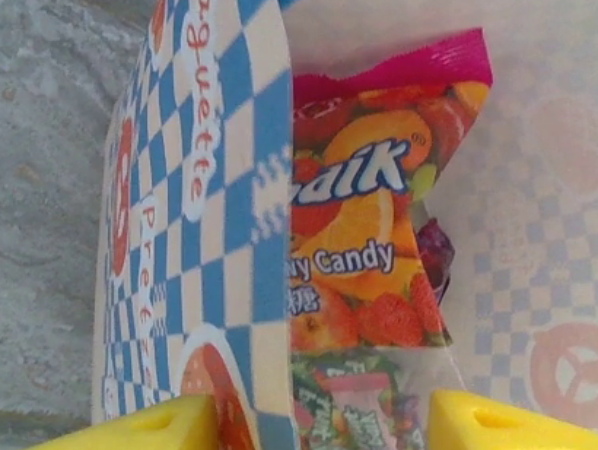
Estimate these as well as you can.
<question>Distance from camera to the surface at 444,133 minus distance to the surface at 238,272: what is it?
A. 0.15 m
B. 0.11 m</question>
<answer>A</answer>
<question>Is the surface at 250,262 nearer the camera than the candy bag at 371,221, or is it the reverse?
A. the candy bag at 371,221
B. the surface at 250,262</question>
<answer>B</answer>
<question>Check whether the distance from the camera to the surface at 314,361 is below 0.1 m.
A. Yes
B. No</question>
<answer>B</answer>
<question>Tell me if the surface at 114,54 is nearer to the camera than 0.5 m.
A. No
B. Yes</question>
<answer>B</answer>
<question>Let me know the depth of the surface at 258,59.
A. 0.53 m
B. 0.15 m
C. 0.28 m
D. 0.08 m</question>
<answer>D</answer>
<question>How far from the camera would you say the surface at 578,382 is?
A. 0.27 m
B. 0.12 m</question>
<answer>A</answer>
